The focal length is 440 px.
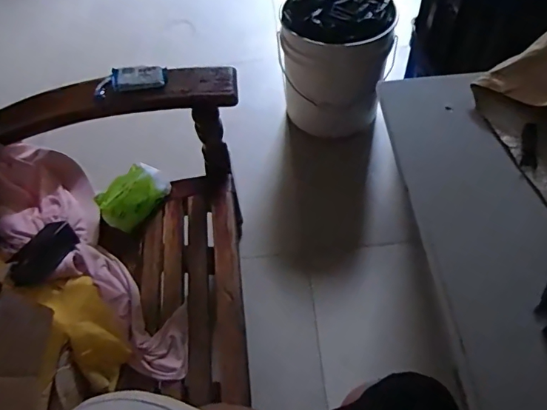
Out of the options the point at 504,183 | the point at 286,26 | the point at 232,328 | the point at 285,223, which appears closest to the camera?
the point at 504,183

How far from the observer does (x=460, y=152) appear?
0.588 meters

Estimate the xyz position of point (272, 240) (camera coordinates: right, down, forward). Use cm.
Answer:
(-0.4, 8.9, 112.5)

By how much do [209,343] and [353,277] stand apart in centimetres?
40.2

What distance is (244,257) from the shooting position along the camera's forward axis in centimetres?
107.7

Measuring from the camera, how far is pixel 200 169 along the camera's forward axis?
2.860ft

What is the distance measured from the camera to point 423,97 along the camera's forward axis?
2.060 feet

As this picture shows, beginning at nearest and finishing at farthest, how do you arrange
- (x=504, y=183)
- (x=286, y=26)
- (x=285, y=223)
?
(x=504, y=183), (x=286, y=26), (x=285, y=223)

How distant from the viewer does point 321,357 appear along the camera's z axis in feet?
3.035

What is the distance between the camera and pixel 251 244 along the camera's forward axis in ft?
3.621

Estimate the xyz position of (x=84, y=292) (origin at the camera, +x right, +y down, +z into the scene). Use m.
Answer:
(-0.306, 0.142, 0.717)

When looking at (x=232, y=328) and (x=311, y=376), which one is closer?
(x=232, y=328)

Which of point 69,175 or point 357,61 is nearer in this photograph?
point 69,175

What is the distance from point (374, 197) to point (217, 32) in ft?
3.130

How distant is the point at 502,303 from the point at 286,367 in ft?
1.829

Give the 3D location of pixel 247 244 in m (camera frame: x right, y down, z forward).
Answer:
(-0.064, 0.099, 1.102)

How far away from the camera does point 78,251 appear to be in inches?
31.00

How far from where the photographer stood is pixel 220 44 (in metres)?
1.670

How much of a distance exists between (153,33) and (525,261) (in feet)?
5.177

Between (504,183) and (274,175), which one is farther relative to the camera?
(274,175)

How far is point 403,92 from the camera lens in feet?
2.072

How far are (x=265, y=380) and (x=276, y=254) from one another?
0.303 metres

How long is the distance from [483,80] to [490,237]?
0.759ft
